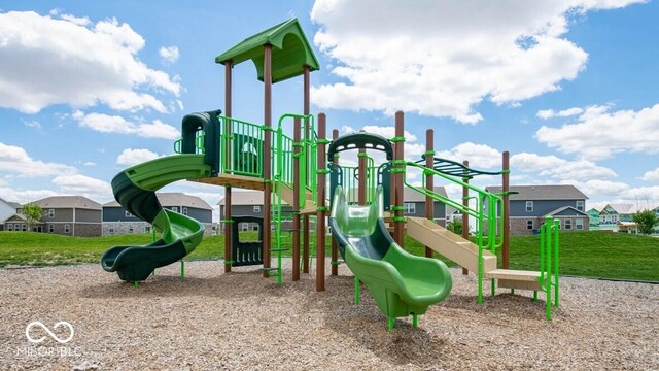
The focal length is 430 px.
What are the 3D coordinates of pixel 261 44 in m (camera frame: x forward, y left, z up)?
(9.48, 1.52, 3.12)

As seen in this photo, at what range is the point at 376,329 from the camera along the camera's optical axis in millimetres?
5180

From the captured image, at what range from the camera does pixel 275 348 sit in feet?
14.9

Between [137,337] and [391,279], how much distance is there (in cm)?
303

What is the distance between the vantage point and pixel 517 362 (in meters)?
4.30

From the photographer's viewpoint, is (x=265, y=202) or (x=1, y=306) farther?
(x=265, y=202)

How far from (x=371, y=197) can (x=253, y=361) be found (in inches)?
228

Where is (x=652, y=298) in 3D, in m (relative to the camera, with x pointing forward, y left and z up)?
(8.33, -6.29, -2.20)

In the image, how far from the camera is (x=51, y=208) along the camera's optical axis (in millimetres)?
52906

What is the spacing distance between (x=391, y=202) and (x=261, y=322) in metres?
3.26

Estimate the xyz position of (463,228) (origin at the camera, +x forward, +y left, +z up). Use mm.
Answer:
(10273, -3230, -1027)

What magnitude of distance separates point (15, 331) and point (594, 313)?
8237 millimetres

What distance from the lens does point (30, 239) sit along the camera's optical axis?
31188 millimetres

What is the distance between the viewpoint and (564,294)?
841cm

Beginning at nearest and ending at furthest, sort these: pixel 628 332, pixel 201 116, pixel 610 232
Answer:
pixel 628 332
pixel 201 116
pixel 610 232

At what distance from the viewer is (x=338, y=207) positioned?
7.79 meters

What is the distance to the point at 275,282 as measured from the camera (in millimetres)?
8703

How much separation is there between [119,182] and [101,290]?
222cm

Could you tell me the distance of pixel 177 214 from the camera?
35.8ft

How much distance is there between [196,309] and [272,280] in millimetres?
2638

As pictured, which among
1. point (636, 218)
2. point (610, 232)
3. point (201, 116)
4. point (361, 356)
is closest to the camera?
point (361, 356)

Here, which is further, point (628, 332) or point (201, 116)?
point (201, 116)

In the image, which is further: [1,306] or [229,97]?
[229,97]
